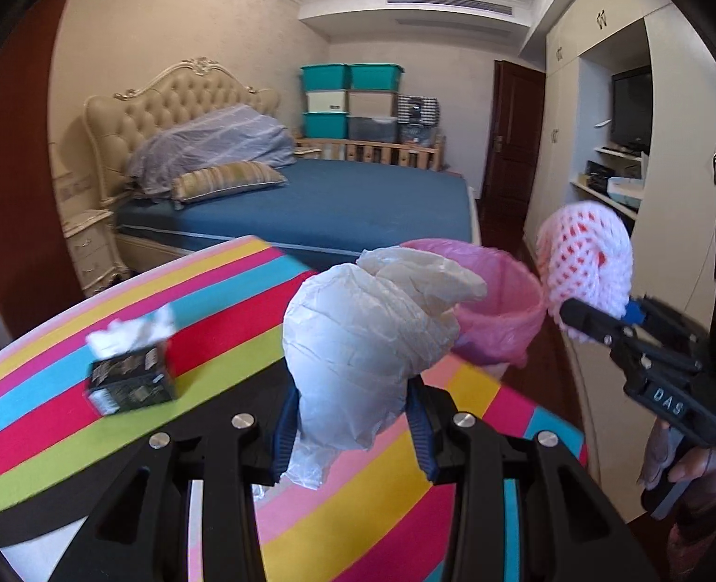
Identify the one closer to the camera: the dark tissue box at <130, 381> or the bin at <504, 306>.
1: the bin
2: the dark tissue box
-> 2
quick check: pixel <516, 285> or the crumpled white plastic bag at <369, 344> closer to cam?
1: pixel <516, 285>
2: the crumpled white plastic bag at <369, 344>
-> 2
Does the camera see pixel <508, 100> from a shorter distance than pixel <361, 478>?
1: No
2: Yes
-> 1
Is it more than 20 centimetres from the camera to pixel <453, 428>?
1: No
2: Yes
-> 1
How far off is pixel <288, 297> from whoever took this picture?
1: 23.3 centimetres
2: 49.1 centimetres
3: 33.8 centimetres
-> 3
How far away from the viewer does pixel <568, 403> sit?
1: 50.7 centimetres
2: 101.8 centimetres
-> 2
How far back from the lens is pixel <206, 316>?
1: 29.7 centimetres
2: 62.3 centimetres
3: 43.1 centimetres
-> 1
